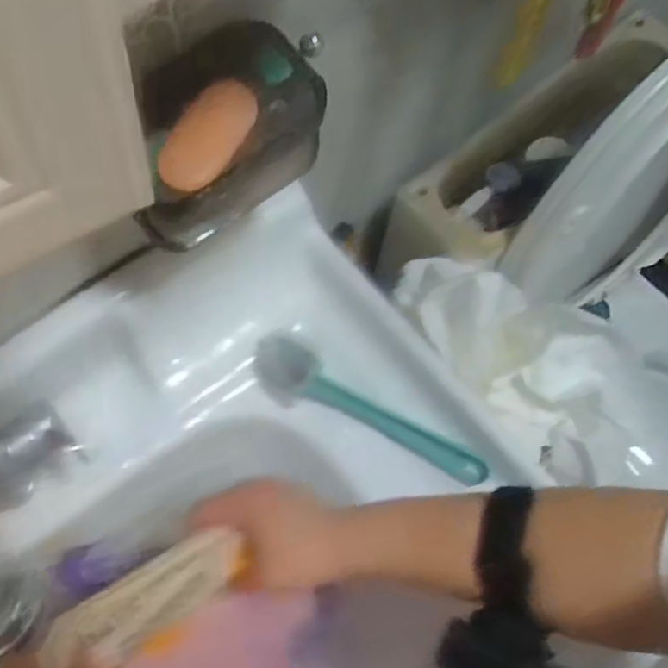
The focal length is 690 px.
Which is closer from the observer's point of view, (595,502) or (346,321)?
(595,502)

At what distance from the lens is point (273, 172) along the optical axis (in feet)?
1.498

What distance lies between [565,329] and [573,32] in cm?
24.4

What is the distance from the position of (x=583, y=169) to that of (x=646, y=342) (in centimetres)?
58.1

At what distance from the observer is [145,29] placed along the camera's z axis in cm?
40.0

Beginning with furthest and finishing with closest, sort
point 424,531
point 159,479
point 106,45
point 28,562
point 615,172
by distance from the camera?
point 615,172, point 159,479, point 28,562, point 424,531, point 106,45

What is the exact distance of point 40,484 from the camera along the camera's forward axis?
53.2 centimetres

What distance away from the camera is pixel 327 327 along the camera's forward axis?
63.1cm

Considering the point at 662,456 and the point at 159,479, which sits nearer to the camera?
the point at 159,479

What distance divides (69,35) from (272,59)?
308 millimetres

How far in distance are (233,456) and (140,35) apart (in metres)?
0.346

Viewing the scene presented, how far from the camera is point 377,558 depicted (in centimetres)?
41.3

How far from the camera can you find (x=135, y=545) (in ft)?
1.872

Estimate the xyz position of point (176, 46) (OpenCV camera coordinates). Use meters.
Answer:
(-0.097, -0.170, 0.423)

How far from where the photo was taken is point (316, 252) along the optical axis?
2.042 ft

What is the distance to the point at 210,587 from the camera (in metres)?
0.430

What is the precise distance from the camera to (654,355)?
1.182 metres

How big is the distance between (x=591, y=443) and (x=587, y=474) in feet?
0.096

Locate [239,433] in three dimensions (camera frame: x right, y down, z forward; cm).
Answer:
(-8.6, 8.9, 60.3)

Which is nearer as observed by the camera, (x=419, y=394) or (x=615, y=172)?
(x=419, y=394)

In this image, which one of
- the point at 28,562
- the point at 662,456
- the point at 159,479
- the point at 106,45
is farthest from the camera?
the point at 662,456

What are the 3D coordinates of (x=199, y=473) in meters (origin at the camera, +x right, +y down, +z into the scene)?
(-0.122, 0.126, 0.601)

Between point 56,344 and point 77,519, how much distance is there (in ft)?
0.490
